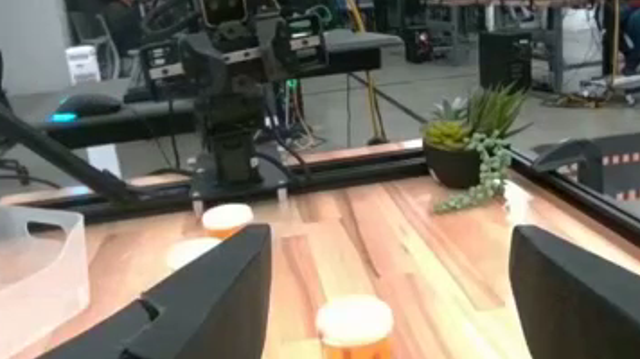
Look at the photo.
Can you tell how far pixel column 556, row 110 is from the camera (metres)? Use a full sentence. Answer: Pixel column 556, row 110 lies at roughly 4.12 metres from the camera.
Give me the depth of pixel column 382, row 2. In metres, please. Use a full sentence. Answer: The estimated depth of pixel column 382, row 2 from the camera is 4.88 metres.
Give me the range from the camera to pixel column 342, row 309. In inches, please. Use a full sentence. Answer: The z-distance from the camera to pixel column 342, row 309 is 14 inches.
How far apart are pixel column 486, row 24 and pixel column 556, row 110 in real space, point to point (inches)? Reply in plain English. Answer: Straight-line distance, pixel column 486, row 24 to pixel column 556, row 110: 44 inches.
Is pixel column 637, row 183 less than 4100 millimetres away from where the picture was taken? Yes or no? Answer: Yes.
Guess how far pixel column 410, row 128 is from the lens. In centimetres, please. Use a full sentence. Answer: Pixel column 410, row 128 has a depth from the camera of 347 centimetres.
